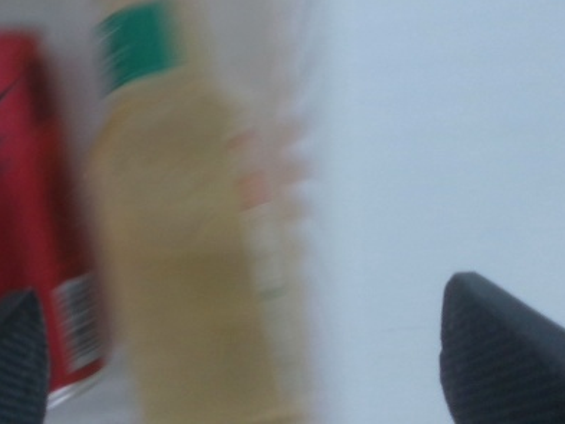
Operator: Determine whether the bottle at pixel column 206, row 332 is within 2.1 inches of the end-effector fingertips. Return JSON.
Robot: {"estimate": false}
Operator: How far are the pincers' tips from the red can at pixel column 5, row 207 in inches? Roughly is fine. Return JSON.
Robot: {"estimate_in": 6}
